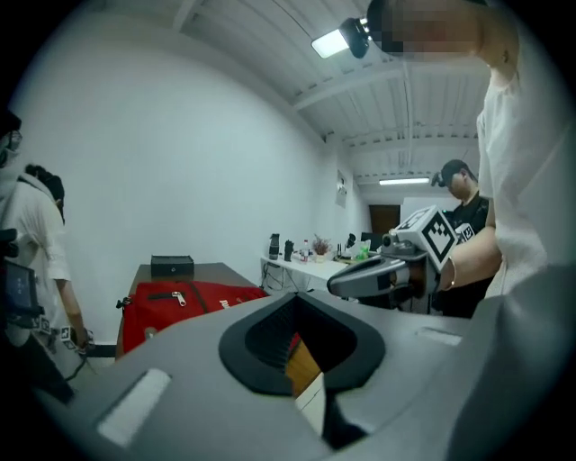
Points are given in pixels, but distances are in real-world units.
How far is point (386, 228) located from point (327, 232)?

Point (327, 232) lies at a distance from point (386, 228) of about 3.53 metres.

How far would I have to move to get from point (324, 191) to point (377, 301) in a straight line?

The straight-line distance between point (324, 191) and point (377, 301) is 2.08 metres.

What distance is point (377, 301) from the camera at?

Point (377, 301) lies at roughly 0.16 metres from the camera.

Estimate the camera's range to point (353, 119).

The z-distance from the camera to point (353, 119) is 1.69 metres.

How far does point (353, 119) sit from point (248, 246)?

The straight-line distance between point (248, 246) and point (353, 119) is 2.40 metres.

